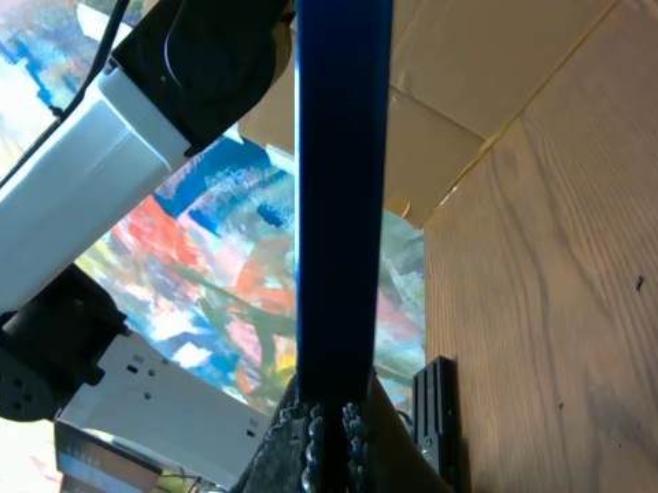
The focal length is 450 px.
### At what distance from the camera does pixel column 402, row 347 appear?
113.4 centimetres

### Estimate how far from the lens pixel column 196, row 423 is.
34.0 centimetres

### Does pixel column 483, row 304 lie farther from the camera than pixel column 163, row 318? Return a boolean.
false

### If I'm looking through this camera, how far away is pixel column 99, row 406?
30.7 centimetres

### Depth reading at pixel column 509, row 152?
67.5 centimetres

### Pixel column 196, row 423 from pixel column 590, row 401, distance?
31.0 centimetres

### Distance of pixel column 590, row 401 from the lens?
35.4 centimetres

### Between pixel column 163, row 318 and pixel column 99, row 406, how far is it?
97.6 centimetres

